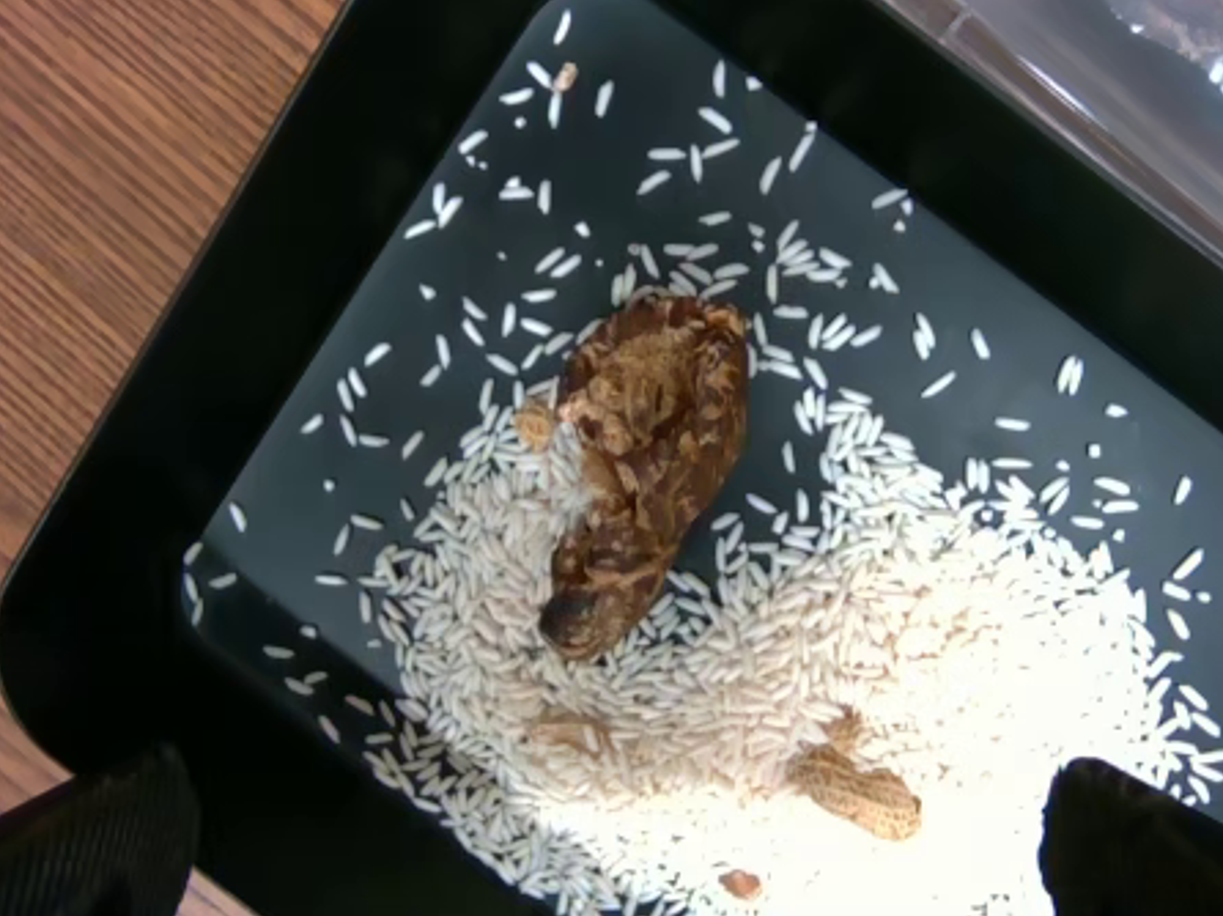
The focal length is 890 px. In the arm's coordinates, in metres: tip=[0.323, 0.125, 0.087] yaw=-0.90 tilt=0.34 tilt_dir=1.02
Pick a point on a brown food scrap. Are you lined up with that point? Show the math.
Brown food scrap: pixel (654, 404)
Spot straight below the gripper: (668, 589)
Error right in the image ~ -0.002 m
Error up in the image ~ 0.038 m
Image right, in the arm's axes = (cos(yaw), sin(yaw)) = (cos(-0.90), sin(-0.90)) = (0.622, -0.783)
Image up, in the arm's axes = (-sin(yaw), cos(yaw)) = (0.783, 0.622)
Move = error right * image right + error up * image up = -0.002 * (0.622, -0.783) + 0.038 * (0.783, 0.622) = (0.029, 0.025) m
Goal = tip + move = (0.323, 0.125) + (0.029, 0.025) = (0.352, 0.150) m
Length of the move = sqrt(0.029**2 + 0.025**2) = 0.038 m
Lined up (within 0.02 m)? 0.038 >= 0.02, so no
